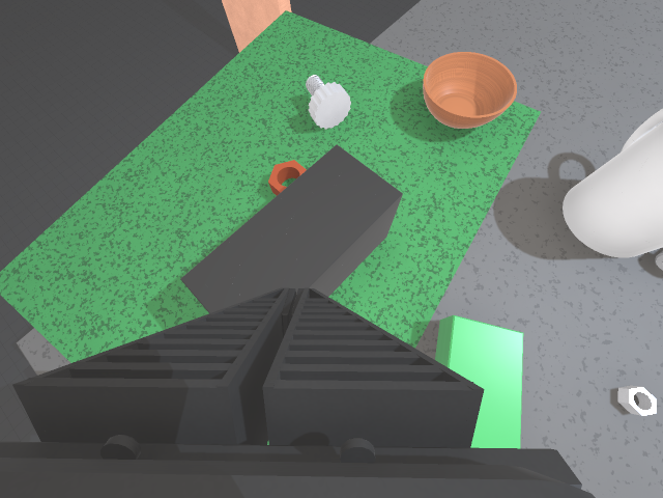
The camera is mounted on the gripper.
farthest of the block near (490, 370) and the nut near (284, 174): The nut.
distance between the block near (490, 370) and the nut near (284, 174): 266 mm.
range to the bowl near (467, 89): 349 mm.
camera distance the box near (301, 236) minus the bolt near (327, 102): -105 mm.
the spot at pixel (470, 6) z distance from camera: 421 mm.
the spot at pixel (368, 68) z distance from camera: 380 mm.
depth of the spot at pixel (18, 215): 1414 mm.
